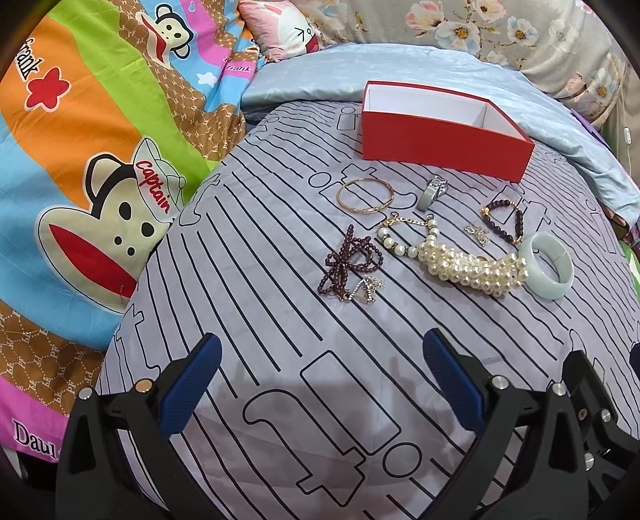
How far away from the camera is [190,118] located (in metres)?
0.37

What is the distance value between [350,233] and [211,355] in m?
0.15

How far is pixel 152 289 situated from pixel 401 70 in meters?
0.73

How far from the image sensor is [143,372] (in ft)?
0.50

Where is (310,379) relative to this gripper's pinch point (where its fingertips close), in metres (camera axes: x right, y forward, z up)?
(-0.006, 0.021, -0.045)

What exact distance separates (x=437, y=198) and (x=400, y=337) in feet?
0.52

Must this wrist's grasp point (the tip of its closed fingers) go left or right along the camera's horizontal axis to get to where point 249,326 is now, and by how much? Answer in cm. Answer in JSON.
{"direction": "left", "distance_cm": 5.3}

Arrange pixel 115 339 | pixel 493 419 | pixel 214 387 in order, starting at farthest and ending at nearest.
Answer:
pixel 115 339 → pixel 214 387 → pixel 493 419

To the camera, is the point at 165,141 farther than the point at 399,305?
Yes

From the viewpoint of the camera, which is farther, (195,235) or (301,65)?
(301,65)

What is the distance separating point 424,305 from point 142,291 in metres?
0.26

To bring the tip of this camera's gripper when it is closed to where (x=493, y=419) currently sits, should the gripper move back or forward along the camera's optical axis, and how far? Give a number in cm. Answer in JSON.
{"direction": "back", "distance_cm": 8.4}

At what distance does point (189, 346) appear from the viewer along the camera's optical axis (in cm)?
16.8

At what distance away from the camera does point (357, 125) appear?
35.0cm

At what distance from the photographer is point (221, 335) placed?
17.3 cm

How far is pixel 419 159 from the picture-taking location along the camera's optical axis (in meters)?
0.27

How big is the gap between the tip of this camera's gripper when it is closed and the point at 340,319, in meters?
0.05

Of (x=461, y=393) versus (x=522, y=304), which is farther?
(x=522, y=304)

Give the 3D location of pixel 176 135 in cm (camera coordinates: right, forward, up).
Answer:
(-23.8, 31.9, 20.6)

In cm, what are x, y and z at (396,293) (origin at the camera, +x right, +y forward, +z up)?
(5.9, 18.1, -2.5)

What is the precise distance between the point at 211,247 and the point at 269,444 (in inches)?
7.16

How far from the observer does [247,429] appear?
131 millimetres

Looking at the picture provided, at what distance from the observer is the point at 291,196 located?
0.835 feet

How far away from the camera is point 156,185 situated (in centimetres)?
25.9

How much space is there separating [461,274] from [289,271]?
0.14m

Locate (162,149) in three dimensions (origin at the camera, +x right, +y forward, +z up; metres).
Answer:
(-0.217, 0.264, 0.154)

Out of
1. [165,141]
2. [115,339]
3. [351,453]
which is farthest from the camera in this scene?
[165,141]
